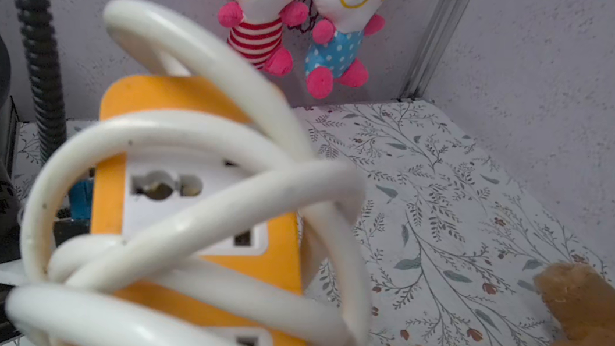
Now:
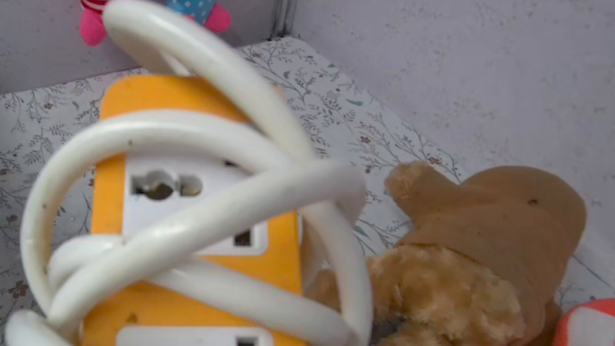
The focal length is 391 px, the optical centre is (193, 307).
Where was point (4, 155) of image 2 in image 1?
hidden
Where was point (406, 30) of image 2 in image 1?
[565, 116]
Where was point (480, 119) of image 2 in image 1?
out of view
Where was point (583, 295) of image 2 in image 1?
out of view
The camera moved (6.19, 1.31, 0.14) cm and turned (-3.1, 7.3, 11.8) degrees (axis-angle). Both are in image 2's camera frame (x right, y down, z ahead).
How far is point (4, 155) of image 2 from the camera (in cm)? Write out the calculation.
Same point in image 1: hidden, so can't triangulate
Estimated depth: about 50.5 cm
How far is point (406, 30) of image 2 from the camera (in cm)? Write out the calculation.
Same point in image 1: (565, 116)
Lens distortion: small, but non-square pixels can throw off triangulation
Estimated depth: about 56.9 cm
